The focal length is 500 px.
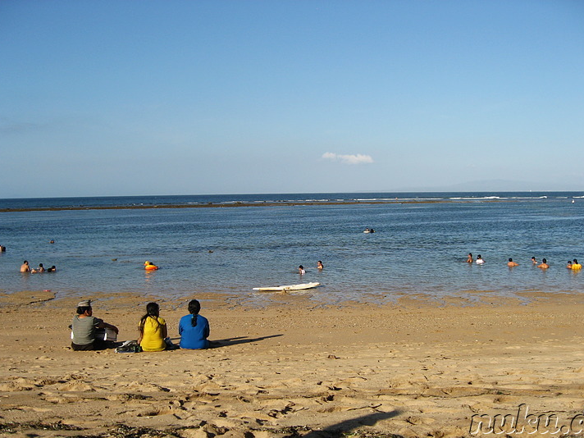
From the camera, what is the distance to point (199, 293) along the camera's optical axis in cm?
1867

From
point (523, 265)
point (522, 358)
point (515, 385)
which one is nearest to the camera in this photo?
point (515, 385)

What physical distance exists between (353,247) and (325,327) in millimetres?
21642

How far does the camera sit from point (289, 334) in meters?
11.9

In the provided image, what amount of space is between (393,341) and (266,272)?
13.5m

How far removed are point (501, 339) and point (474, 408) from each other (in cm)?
593

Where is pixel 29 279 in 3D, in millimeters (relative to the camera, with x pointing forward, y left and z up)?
(22472, 11868, -2725)

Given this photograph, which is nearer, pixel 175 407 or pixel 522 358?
pixel 175 407

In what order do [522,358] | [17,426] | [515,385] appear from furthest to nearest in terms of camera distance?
[522,358] → [515,385] → [17,426]

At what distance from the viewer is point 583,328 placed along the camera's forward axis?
12.1 m

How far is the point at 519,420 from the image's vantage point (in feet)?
17.2

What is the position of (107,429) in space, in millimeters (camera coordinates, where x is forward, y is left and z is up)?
(4893, 1809, -2067)

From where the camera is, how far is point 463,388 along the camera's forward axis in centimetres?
649

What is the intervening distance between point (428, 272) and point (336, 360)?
1511cm

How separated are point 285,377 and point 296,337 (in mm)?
4233

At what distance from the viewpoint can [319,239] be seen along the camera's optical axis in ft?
131

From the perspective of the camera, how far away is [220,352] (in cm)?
971

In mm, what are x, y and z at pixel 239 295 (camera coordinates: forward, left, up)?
(18256, 1907, -2810)

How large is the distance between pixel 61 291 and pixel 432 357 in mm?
15658

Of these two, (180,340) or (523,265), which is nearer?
(180,340)

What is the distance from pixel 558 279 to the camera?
68.1 ft

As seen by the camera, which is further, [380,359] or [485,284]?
[485,284]

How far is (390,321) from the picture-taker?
13.3 m
